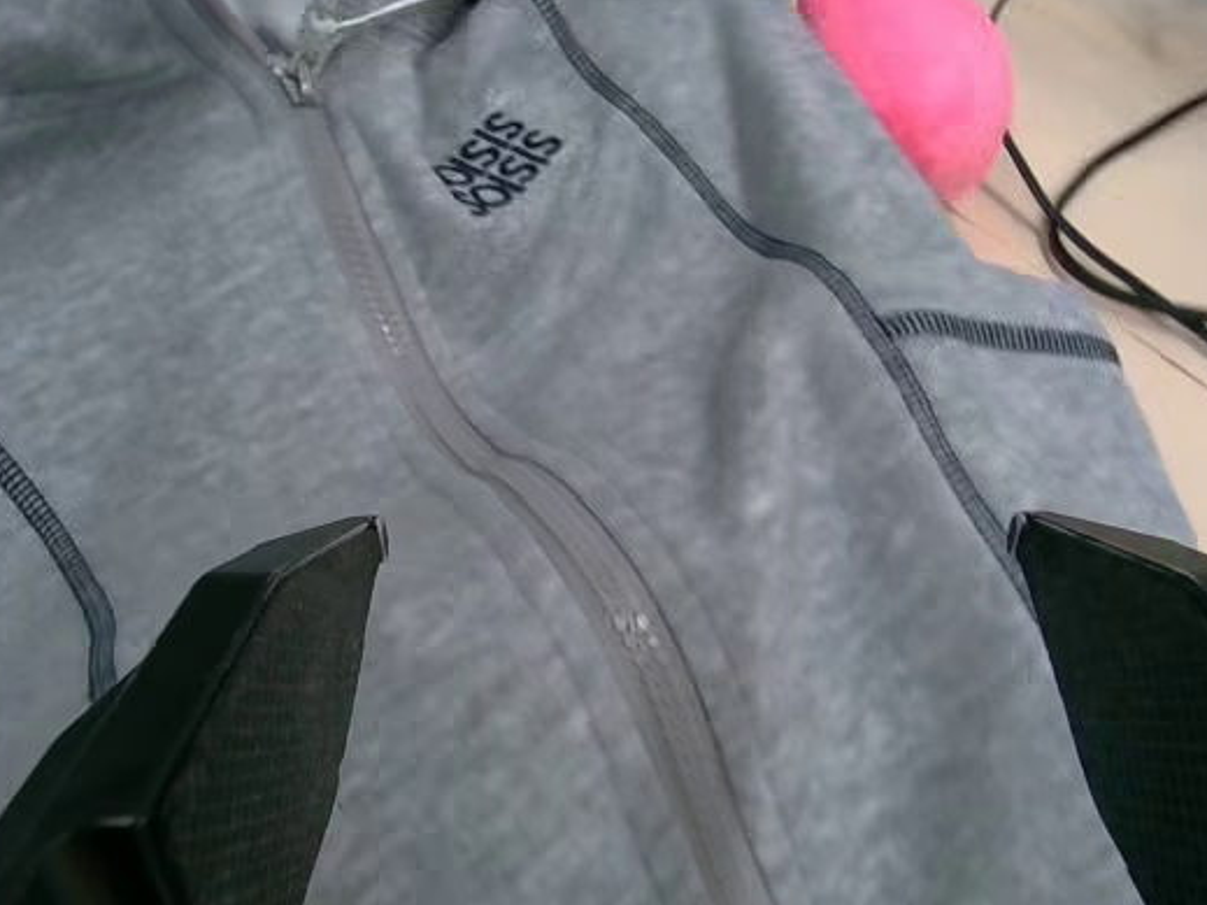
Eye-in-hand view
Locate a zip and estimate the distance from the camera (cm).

column 531, row 508, 19.2cm

